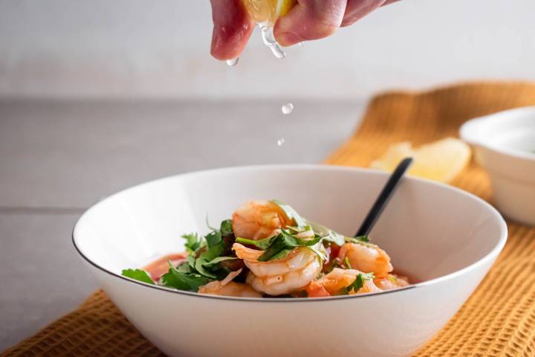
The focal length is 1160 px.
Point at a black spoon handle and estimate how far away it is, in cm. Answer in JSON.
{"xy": [384, 197], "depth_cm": 62.3}
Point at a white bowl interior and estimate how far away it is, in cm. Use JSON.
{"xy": [308, 189], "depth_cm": 65.0}
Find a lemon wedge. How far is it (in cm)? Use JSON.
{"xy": [429, 158], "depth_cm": 75.4}
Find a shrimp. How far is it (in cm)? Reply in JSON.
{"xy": [280, 270], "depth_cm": 49.9}
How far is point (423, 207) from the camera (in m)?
0.617
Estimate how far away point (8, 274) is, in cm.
67.1
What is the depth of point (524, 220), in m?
0.710
